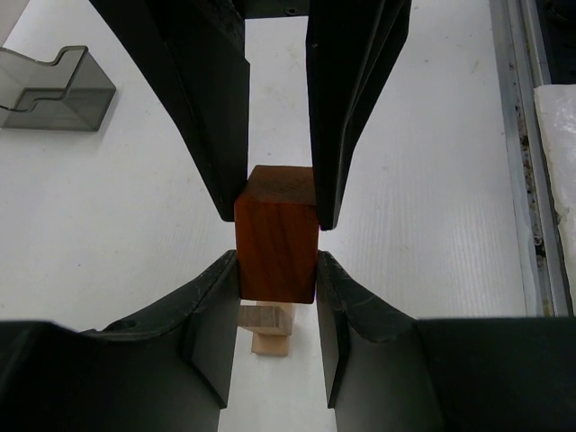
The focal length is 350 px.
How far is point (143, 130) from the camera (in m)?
0.425
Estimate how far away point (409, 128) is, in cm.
36.9
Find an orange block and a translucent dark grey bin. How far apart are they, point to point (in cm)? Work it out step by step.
Orange block: pixel (274, 209), depth ≈ 12.1 cm
Translucent dark grey bin: pixel (65, 94), depth ≈ 38.1 cm
Offset across the image ≈ 27.6 cm
Depth offset = 38.1 − 12.1 = 26.0 cm
Distance = √(offset across the image² + depth offset²) = √(27.6² + 26.0²) = 37.9 cm
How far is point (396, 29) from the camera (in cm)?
11.8
